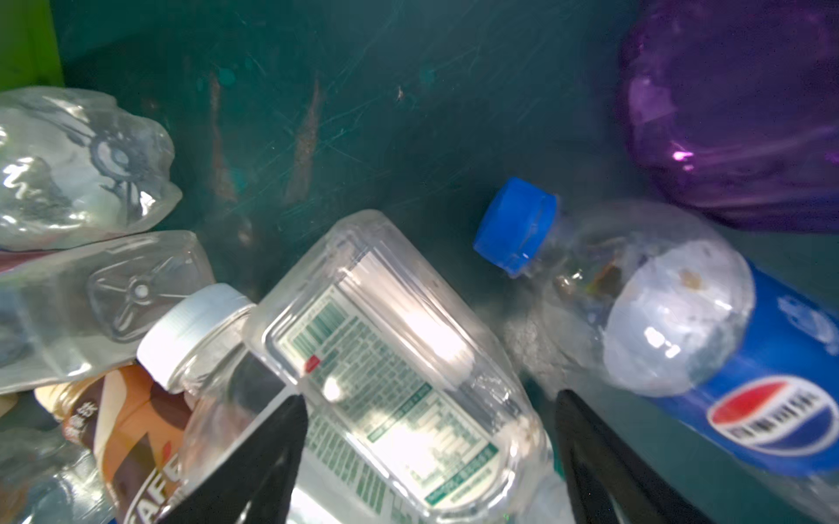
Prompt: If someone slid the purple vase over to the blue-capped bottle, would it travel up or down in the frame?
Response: down

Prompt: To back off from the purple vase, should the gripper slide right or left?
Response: left

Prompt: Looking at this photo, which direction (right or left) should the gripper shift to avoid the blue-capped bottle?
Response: left

